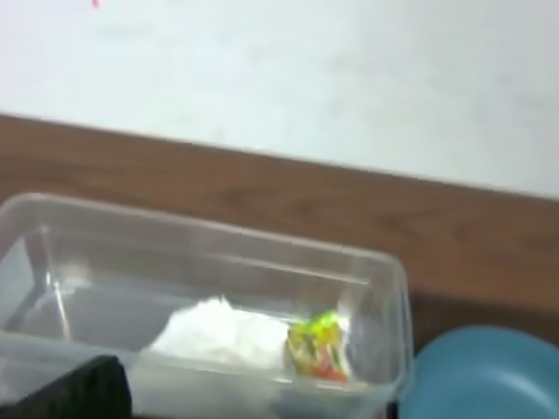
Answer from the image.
Distance between the white wall at (310, 44) and the surface at (322, 223) please
Reply in plain English.
distance from the white wall at (310, 44) to the surface at (322, 223) is roughly 20.7 cm
How far from the camera would you say the white wall at (310, 44) is? Reply in plain English.
Looking through the camera, the white wall at (310, 44) is about 58.4 cm away.
the surface at (418, 231) further than 80 cm from cam
Write 1 for yes and 0 for no.
0
Straight-line distance, the surface at (266, 129) to the surface at (416, 236)? Reply in plain English.
Measured point to point, the surface at (266, 129) and the surface at (416, 236) are 23.3 cm apart.
Looking at this photo, what's the depth of the surface at (266, 129)? Reply in plain English.
In this image, the depth of the surface at (266, 129) is roughly 66.0 cm.
Compare the surface at (62, 418) with the surface at (261, 91): which one is closer to the camera? Reply in plain English.
Looking at the surface at (62, 418) and the surface at (261, 91), what sits nearer the lens is the surface at (62, 418).
How far into the scene is the surface at (416, 236), counting from the camera? Reply in plain English.
Relative to the camera, the surface at (416, 236) sits at a depth of 59.9 cm.
